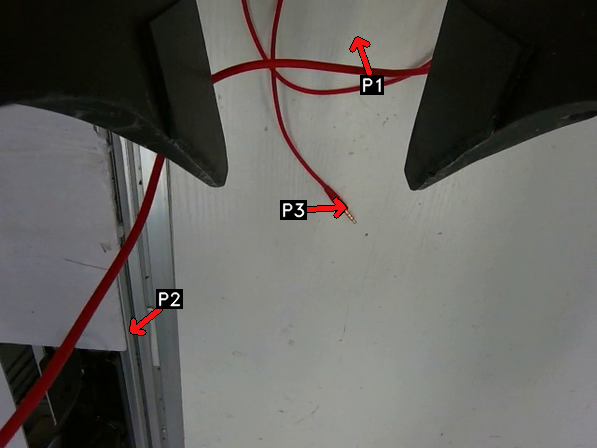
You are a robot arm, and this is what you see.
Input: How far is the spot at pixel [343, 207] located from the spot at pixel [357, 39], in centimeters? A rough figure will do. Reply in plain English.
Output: I get 12cm.
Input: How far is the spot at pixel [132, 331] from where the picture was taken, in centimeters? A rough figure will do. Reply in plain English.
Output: The camera is 34cm from the spot at pixel [132, 331].
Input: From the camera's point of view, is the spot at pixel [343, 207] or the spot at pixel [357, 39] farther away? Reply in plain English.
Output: The spot at pixel [343, 207] is further away.
